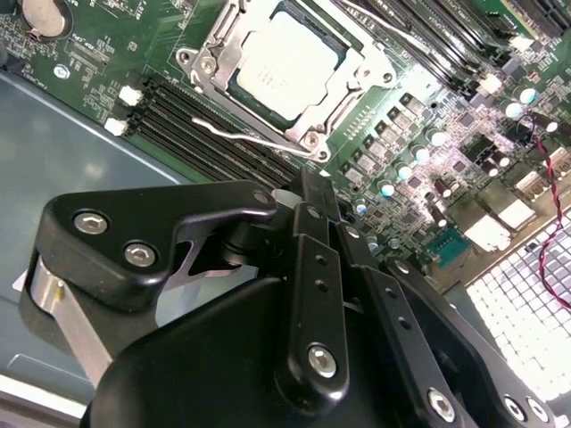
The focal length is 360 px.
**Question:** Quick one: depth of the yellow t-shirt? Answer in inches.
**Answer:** not in view

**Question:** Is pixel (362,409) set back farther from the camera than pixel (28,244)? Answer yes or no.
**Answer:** no

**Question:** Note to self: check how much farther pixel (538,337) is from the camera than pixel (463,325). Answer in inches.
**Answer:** 2.8 inches

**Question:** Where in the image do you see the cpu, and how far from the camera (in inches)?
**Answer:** (287,63), 7.1 inches

